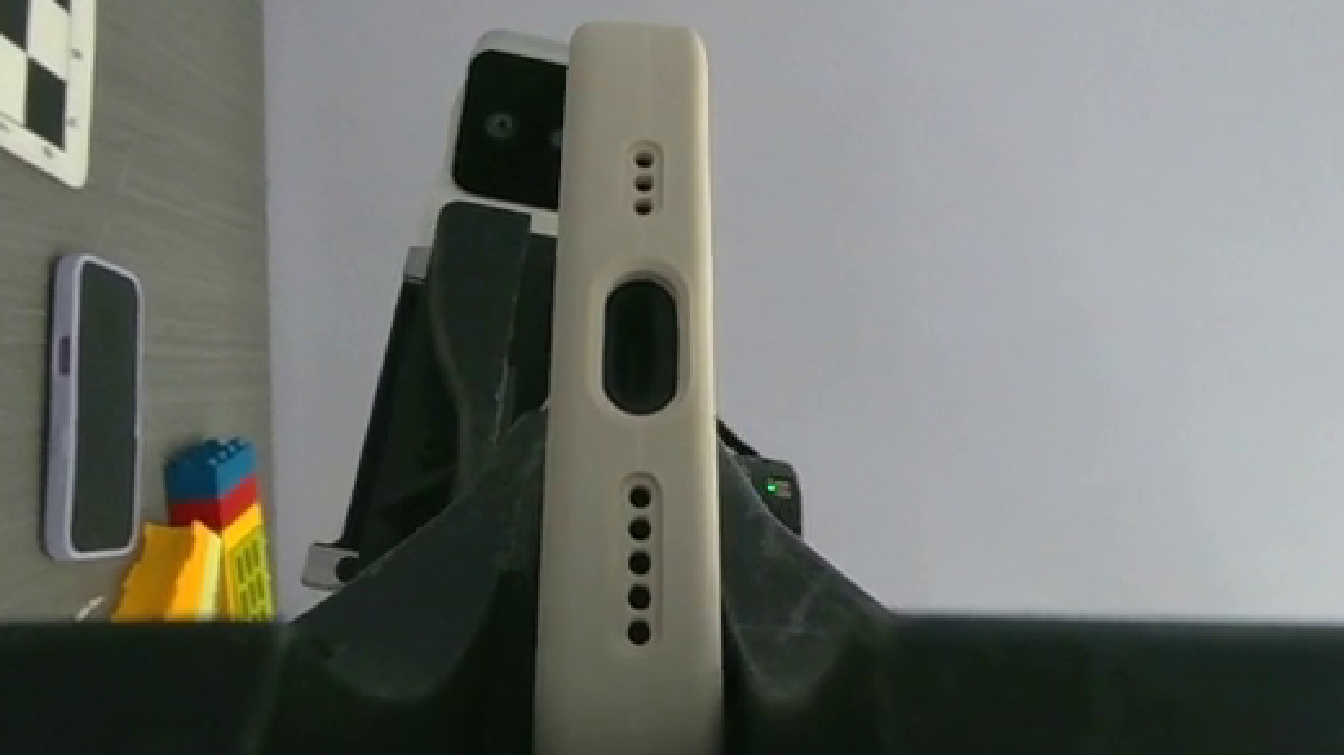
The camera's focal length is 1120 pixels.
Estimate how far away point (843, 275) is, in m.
0.899
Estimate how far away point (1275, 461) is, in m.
0.888
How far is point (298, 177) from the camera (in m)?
0.902
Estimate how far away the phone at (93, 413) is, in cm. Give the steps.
True size ≈ 15.3 cm
Edges: (89, 560), (98, 260)
Apparent size = √((98 − 89)² + (560 − 260)²) = 300 px
Distance = focal length × true size / apparent size = 1120 × 15.3 / 300 = 57.1 cm
